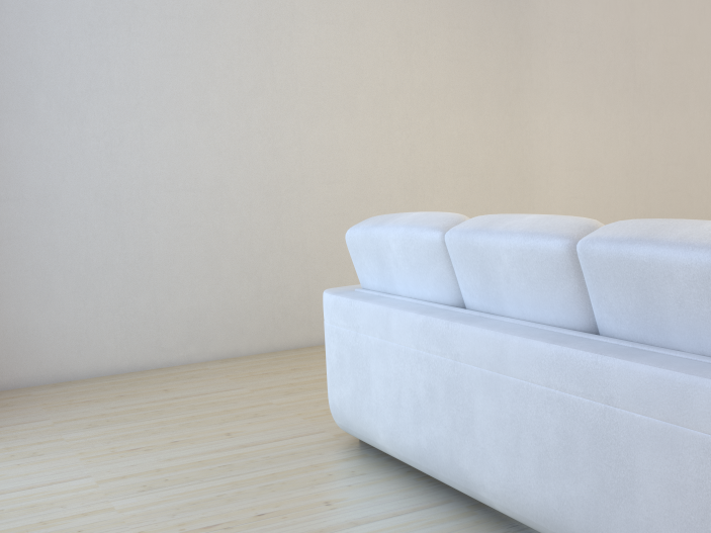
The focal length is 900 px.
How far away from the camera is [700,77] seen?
6.53 metres

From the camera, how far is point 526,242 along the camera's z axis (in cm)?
230

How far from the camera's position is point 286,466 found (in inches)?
121

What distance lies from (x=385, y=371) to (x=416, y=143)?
2820mm

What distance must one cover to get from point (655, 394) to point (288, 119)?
140 inches

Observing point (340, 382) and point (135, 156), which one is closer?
point (340, 382)

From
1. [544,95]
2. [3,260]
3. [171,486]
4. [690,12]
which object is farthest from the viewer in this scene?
[690,12]

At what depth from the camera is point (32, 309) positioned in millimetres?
4508

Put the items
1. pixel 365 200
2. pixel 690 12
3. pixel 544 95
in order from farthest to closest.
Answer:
pixel 690 12
pixel 544 95
pixel 365 200

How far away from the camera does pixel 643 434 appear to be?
1892 millimetres

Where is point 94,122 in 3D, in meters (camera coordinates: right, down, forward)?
(-1.33, -0.73, 4.59)

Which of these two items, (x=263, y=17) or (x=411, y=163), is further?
(x=411, y=163)

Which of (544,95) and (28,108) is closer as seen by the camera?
(28,108)

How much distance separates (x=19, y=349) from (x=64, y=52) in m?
1.50

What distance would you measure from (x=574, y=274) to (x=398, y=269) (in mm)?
860

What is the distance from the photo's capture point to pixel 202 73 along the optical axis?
190 inches

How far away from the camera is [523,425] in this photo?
2.26m

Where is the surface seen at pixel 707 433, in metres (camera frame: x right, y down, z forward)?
(0.69, 0.33, 1.74)

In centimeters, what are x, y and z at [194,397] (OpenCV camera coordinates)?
(-74, 61, 413)

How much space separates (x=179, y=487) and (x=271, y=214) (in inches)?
93.7

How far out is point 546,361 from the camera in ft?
7.08

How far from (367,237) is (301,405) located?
44.5 inches

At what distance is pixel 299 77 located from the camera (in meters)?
5.09
